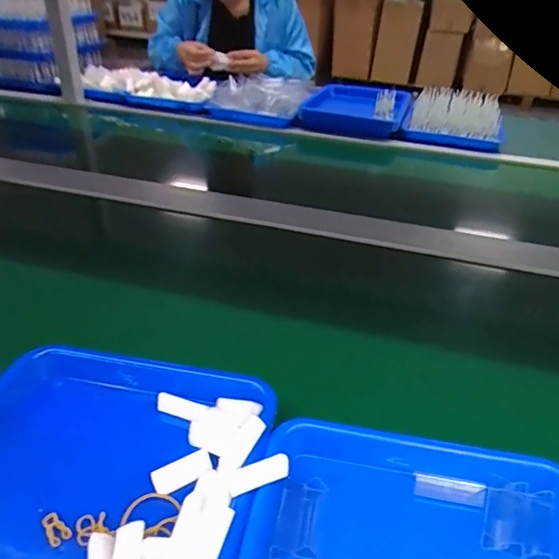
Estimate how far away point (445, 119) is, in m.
1.192
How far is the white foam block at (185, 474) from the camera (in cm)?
37.8
